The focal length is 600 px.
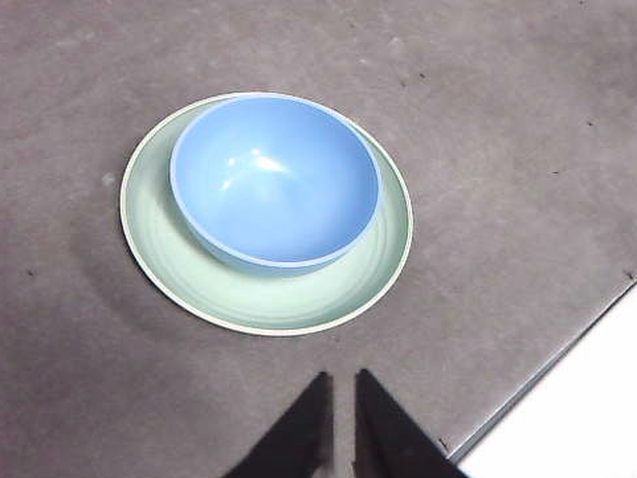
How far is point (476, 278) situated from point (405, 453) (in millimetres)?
372

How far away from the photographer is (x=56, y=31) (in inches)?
19.41

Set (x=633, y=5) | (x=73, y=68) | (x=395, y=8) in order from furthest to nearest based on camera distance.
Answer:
(x=633, y=5) → (x=395, y=8) → (x=73, y=68)

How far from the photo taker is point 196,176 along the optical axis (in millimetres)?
412

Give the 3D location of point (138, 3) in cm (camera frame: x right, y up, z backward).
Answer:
(-15.4, 20.2, -52.6)

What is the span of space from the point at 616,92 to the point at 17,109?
532 mm

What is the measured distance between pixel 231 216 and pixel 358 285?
10.2cm

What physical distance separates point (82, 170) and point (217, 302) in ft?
0.461

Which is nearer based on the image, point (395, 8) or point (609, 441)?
point (609, 441)

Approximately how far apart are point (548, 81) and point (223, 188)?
1.125 feet

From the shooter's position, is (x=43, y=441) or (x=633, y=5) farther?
(x=633, y=5)

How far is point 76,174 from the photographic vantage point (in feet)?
1.408

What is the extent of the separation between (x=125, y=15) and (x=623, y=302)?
46.7 centimetres

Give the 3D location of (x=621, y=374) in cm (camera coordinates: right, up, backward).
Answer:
(21.8, -9.7, -42.5)

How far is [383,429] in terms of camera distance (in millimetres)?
94

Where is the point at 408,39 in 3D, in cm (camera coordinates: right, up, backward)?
(8.5, 18.9, -56.7)

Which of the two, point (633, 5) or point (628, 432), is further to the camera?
point (633, 5)

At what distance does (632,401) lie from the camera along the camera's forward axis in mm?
414

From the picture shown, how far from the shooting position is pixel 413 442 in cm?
9.0

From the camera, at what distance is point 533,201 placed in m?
0.491

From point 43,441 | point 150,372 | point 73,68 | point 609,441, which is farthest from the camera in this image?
point 73,68

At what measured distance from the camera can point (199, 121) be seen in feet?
1.338

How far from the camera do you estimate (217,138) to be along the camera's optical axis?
0.425m
